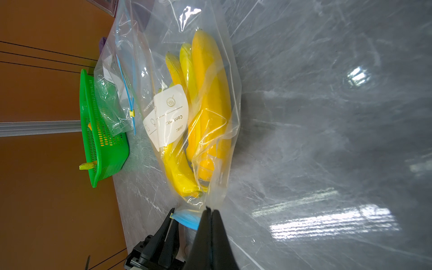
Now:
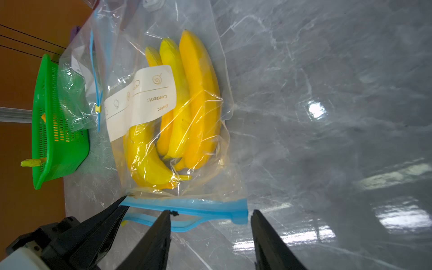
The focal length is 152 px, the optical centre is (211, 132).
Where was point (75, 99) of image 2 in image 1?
[111, 106]
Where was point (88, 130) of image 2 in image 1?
[125, 133]
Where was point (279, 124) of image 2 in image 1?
[333, 109]
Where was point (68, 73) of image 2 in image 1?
[102, 83]
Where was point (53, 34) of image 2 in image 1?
[85, 49]
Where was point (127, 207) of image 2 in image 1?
moved
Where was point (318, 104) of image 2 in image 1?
[392, 76]
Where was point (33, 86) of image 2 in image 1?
[77, 99]
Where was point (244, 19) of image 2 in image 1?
out of view
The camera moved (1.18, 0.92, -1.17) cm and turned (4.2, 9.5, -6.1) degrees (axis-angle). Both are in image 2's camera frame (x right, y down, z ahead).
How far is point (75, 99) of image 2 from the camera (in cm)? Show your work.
Same point in image 1: (111, 106)
Lens distortion: small
Corrected for the turn = (111, 106) rotated by (-4.2, -9.5, 6.1) degrees = (75, 101)
Parallax in y = 101 - 99 = 2 px, too small to triangulate
Depth ~ 45.3 cm
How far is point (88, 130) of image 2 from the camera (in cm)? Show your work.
Same point in image 1: (125, 133)
Lens distortion: small
Corrected for the turn = (125, 133) rotated by (-4.2, -9.5, 6.1) degrees = (88, 133)
Parallax in y = 133 - 130 = 3 px, too small to triangulate
Depth ~ 50.5 cm
